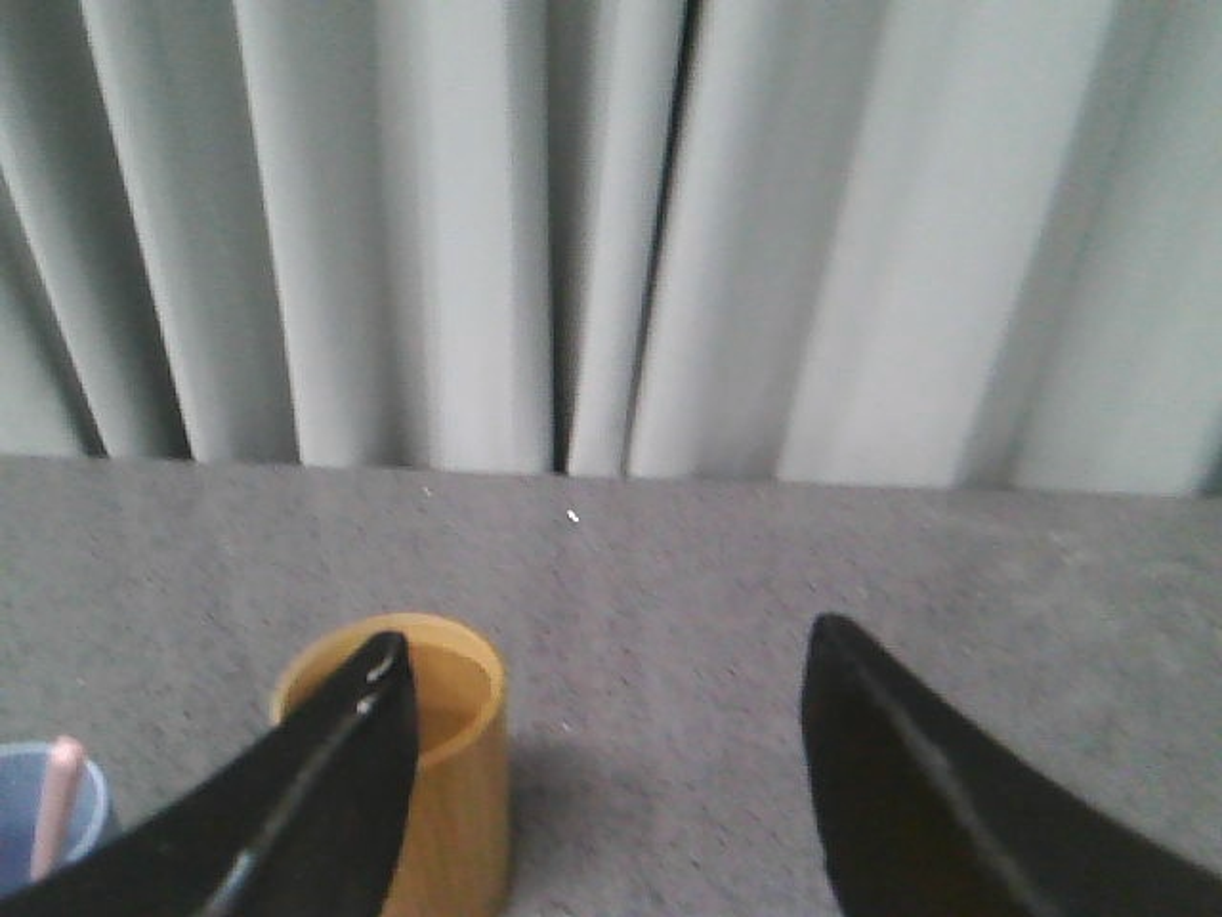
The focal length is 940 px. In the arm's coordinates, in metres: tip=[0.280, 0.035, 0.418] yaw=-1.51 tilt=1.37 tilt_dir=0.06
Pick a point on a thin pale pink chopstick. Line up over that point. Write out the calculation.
Thin pale pink chopstick: pixel (65, 763)
Going straight down, the gripper lands: below the image
Gap right in the image ≈ -0.181 m
Gap up in the image ≈ 0.115 m
Image right, in the arm's axes = (cos(yaw), sin(yaw)) = (cos(-1.51), sin(-1.51)) = (0.061, -0.998)
Image up, in the arm's axes = (-sin(yaw), cos(yaw)) = (0.998, 0.061)
Move = gap right × image right + gap up × image up = -0.181 × (0.061, -0.998) + 0.115 × (0.998, 0.061) = (0.104, 0.188) m
Goal = tip + move = (0.280, 0.035) + (0.104, 0.188) = (0.384, 0.223) m
Distance to move = √(0.104² + 0.188²) = 0.215 m
Lined up already (within 0.02 m)? 0.215 ≥ 0.02, so no
